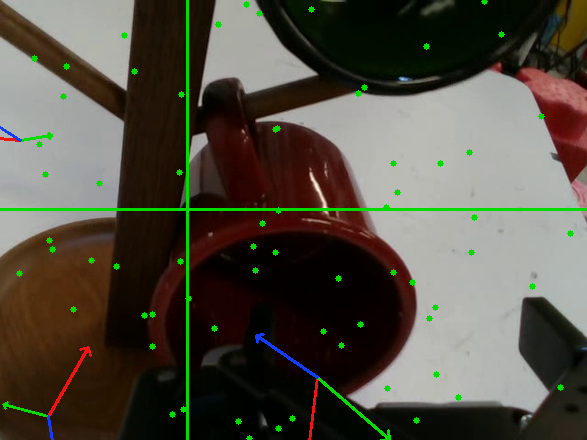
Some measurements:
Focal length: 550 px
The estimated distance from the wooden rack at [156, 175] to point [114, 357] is 10.5 centimeters.
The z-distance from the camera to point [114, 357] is 25.8 centimeters.
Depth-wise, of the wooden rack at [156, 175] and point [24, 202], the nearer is the wooden rack at [156, 175].
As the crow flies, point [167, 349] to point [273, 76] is 40.5 centimeters.
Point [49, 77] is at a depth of 45.9 centimeters.
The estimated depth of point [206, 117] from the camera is 19.3 centimeters.
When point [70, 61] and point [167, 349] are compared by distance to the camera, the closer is point [70, 61].
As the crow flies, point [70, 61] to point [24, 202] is 19.3 centimeters.
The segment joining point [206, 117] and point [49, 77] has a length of 32.6 centimeters.
